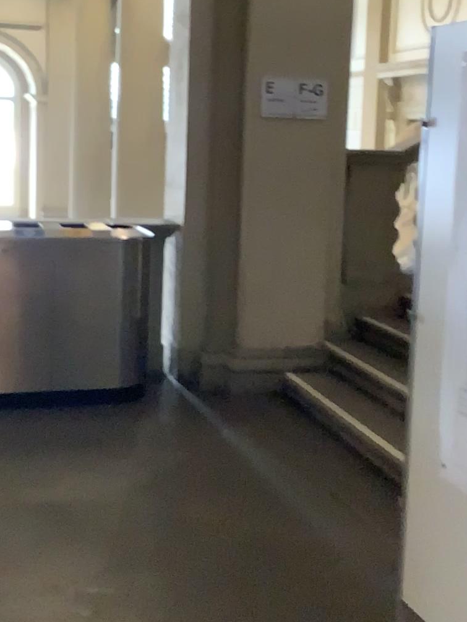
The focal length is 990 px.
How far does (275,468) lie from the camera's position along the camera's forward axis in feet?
15.7

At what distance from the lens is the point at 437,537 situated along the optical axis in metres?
3.05

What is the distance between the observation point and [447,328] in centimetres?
295

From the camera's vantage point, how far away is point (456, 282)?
2884 millimetres

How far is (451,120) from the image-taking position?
2804mm

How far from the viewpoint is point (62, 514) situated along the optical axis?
4.15 m
